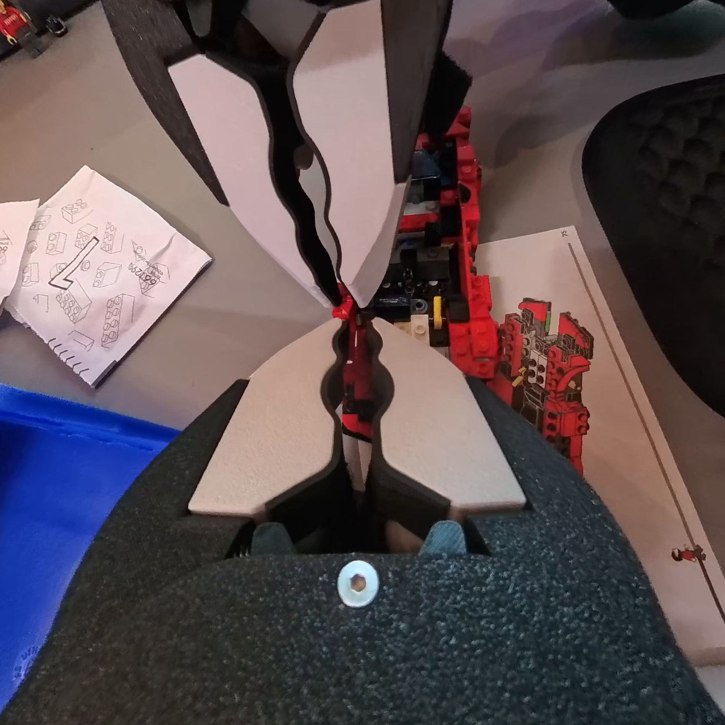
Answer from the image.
Prompt: What's the camera's distance to the blue parts bin near (17,512)?
Response: 6.5 inches

Prompt: Say how far the open instruction booklet near (640,445) is from the blue parts bin near (17,512).
Response: 11.2 inches

Prompt: Tell me the distance between the camera and the open instruction booklet near (640,445).
Response: 5.7 inches

